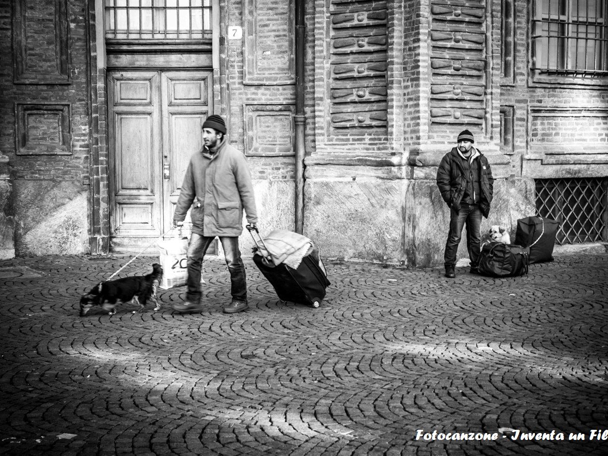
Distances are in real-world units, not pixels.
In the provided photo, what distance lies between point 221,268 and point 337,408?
6497 millimetres

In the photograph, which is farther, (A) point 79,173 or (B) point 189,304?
(A) point 79,173

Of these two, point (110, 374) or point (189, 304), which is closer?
point (110, 374)

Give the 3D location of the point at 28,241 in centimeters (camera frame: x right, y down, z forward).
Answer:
(-437, 22, 1211)

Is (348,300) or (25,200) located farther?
(25,200)

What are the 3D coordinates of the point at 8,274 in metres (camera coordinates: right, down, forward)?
(-4.03, 0.63, 10.38)

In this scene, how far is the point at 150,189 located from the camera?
41.4 ft

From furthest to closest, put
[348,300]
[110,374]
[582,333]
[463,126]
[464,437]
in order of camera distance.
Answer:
[463,126], [348,300], [582,333], [110,374], [464,437]

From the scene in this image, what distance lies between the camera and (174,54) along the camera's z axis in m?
12.5

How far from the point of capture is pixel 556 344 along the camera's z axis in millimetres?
6650

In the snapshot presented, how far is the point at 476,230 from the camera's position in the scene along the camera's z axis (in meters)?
10.7

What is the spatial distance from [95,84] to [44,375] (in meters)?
7.46

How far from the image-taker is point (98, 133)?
481 inches

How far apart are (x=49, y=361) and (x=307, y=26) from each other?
25.3ft

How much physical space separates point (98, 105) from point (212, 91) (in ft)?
6.04

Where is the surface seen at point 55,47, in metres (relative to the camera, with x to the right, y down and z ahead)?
(-3.95, -2.87, 12.11)

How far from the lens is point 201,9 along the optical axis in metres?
12.5

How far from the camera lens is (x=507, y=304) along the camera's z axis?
853 cm

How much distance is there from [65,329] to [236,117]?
5.96 meters

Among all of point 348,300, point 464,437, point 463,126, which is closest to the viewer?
point 464,437

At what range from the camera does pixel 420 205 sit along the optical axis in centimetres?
1119

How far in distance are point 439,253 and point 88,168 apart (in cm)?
574

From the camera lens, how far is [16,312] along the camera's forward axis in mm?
8007
